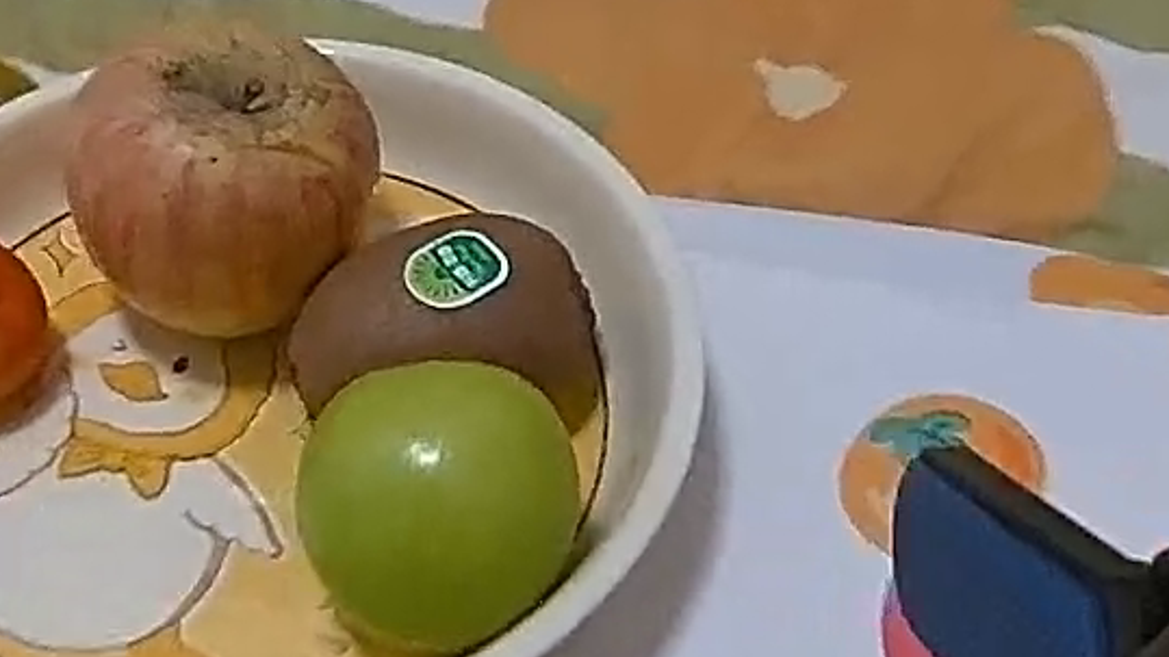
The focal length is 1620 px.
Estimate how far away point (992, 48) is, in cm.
69.2
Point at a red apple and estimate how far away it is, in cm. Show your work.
Pixel: (215, 176)
Edge pixels: (66, 185), (376, 185)
Size in the image = 376 - 66 = 310 px
True size ≈ 6.7 cm
Depth = focal length · true size / size in the image = 1620 · 6.7 / 310 = 35.0 cm
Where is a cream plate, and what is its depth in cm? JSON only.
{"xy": [656, 358], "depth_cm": 33.4}
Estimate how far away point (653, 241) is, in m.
0.35
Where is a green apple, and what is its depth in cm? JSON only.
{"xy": [439, 506], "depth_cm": 28.7}
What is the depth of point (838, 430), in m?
0.35
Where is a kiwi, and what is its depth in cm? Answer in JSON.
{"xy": [450, 313], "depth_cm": 32.8}
